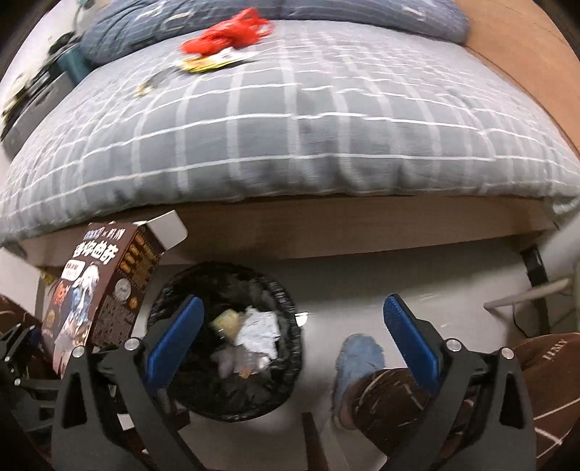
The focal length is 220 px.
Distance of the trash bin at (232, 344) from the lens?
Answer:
About 501 mm.
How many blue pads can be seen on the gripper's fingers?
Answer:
Two
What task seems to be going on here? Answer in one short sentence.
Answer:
A brown package is being thrown away in a black trash bin.
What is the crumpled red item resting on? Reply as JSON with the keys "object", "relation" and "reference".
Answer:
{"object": "crumpled red item", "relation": "on", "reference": "bed"}
